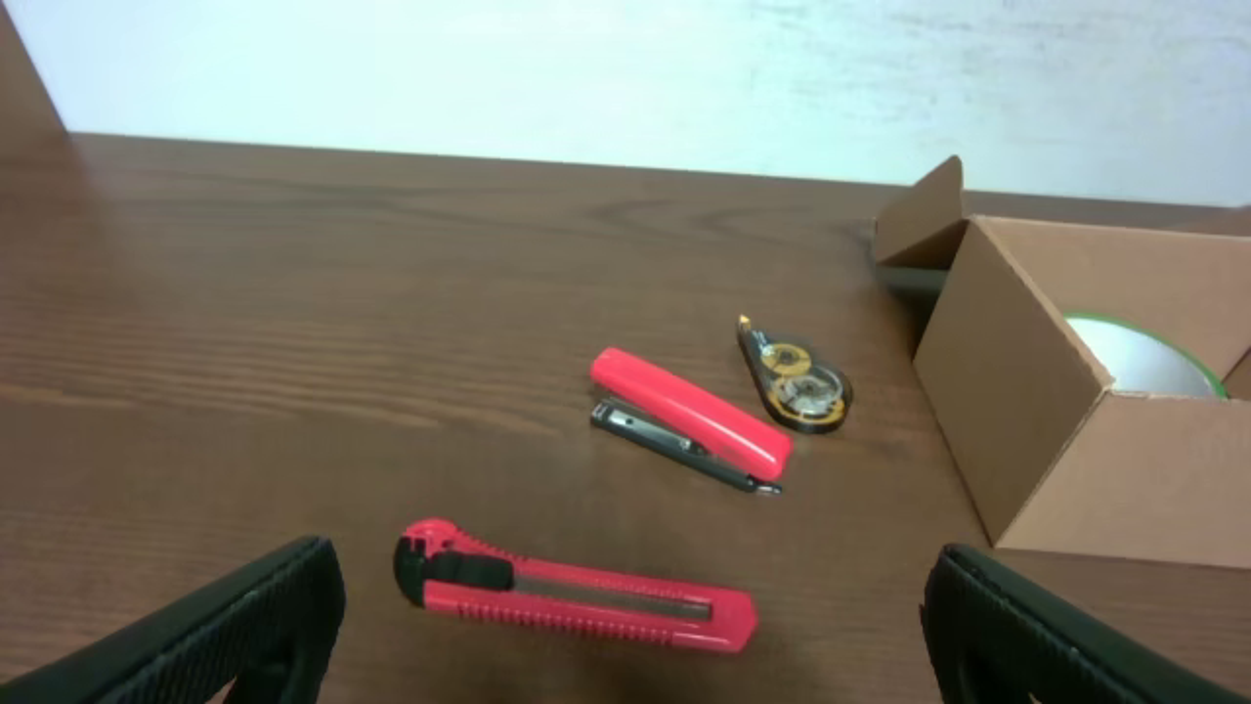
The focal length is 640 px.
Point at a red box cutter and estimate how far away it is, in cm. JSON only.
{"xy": [462, 577], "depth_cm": 24.6}
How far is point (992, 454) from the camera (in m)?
0.292
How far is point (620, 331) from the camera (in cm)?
39.6
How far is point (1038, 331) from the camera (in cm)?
26.3
